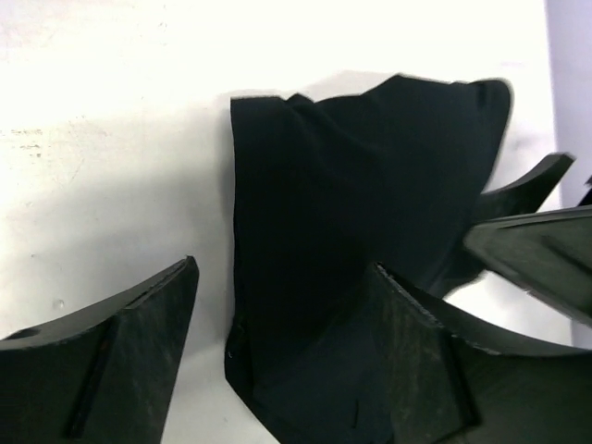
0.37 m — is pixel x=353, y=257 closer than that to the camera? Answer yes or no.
Yes
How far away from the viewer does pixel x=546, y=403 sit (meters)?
0.048 m
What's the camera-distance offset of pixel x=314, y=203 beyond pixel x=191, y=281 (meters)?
0.060 m
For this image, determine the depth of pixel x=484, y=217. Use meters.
0.254 m
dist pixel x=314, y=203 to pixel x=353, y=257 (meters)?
0.045 m
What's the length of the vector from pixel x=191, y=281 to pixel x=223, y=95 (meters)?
0.091 m
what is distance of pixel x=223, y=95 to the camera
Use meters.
0.176 m
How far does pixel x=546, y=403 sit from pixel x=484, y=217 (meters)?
0.232 m
